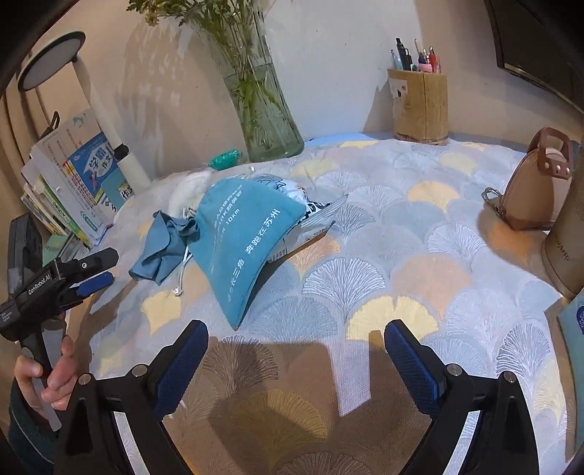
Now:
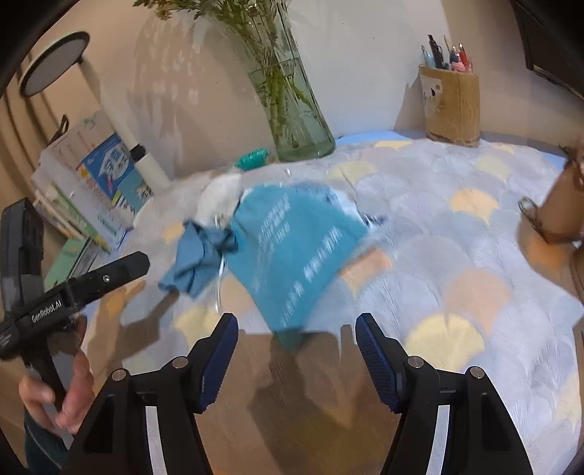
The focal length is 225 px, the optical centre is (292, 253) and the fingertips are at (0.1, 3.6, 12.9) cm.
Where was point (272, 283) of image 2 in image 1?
[222, 263]
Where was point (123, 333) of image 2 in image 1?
[97, 317]
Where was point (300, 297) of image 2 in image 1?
[241, 270]
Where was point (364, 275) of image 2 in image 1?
[313, 259]
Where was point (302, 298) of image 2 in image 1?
[242, 270]
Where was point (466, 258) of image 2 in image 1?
[420, 244]
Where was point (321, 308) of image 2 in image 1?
[268, 289]
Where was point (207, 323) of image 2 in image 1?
[167, 304]
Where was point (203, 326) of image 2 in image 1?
[164, 307]
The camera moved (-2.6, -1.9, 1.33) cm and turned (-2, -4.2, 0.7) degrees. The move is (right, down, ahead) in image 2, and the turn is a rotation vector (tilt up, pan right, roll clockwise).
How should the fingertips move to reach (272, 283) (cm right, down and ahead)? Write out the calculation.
Match in image 1: (222, 263)
Lens distortion: too large to triangulate
Depth ≈ 16.4 cm
Right of the camera = (x - centre x) × depth / focal length = (272 - 292) × 16.4 / 225 = -1.5 cm
Down from the camera = (y - centre y) × depth / focal length = (283 - 253) × 16.4 / 225 = 2.2 cm
From the fingertips = (right, down, depth) - fingertips = (-1.5, 2.2, 16.4) - (0.1, 3.6, 12.9) = (-1.6, -1.4, 3.5) cm
Between the fingers? no
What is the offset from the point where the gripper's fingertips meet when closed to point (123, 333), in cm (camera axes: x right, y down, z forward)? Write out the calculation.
Match in image 1: (97, 317)
Lens distortion: large, but it mostly cancels out here
Corrected for the turn = (97, 317) rotated by (2, 4.2, -0.7) degrees = (126, 307)
Shift in y = 307 - 333 = -26 px
Pixels from centre = 307 - 253 = 54 px
Depth = (focal length × move down - pixels from centre × move ahead) / shift = (225 × (-1.9) - 54 × 1.33) / (-26) = (-427.5 - 71.82) / (-26) = -499.32 / (-26) = 19.2 cm
Right of the camera ≈ -19.5 cm
Down from the camera ≈ 9.2 cm
From the fingertips = (right, down, depth) - fingertips = (-19.5, 9.2, 19.2) - (0.1, 3.6, 12.9) = (-19.6, 5.6, 6.3) cm
Between the fingers? no
